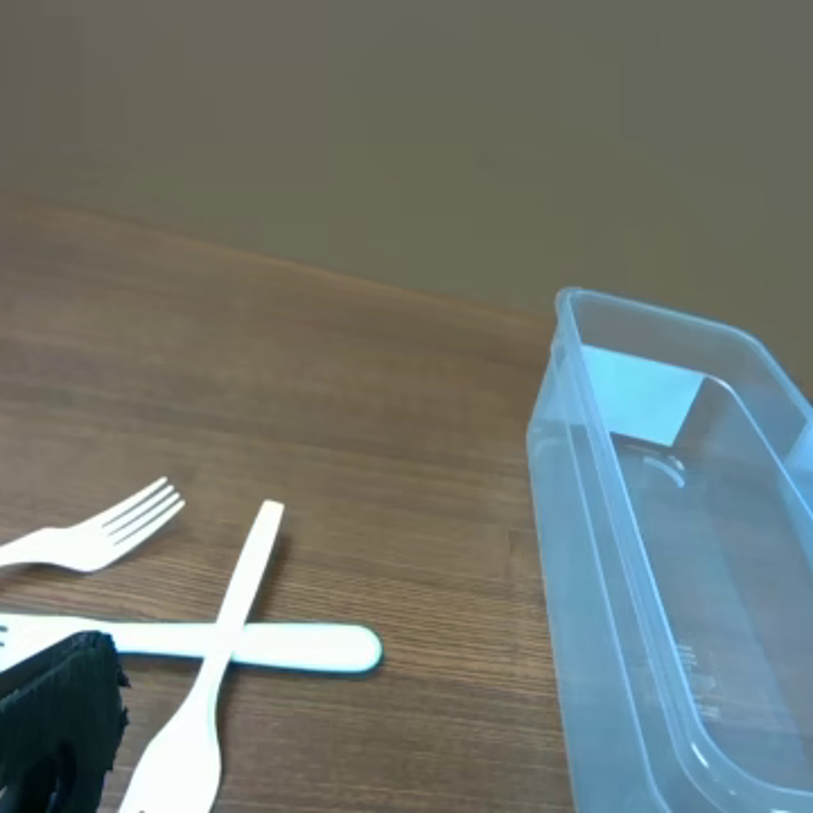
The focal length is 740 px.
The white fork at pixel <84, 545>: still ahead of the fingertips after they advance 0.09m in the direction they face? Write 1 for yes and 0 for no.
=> 1
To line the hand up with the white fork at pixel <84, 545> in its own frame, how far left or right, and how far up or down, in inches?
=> 6.4in to the left, 4.4in down
